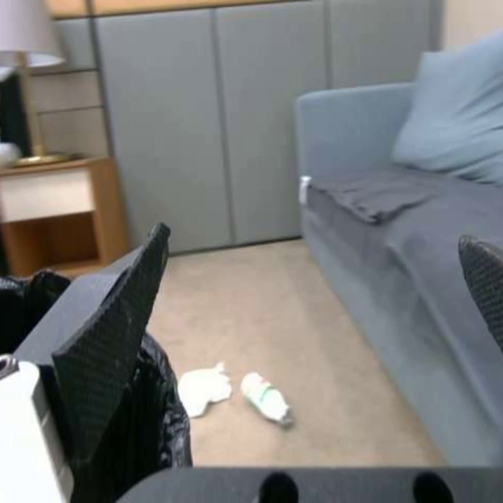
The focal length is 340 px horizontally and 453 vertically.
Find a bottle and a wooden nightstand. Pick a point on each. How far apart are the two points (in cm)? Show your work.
Bottle: pixel (258, 390), depth ≈ 77.5 cm
Wooden nightstand: pixel (62, 214), depth ≈ 142.0 cm
Difference in the image plane ≈ 94.9 cm
Depth difference = 142.0 − 77.5 = 64.5 cm
Distance = √(difference in the image plane² + depth difference²) = √(94.9² + 64.5²) = 114.7 cm
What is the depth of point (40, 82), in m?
1.56
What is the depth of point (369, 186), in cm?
108.5
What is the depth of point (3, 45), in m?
1.31
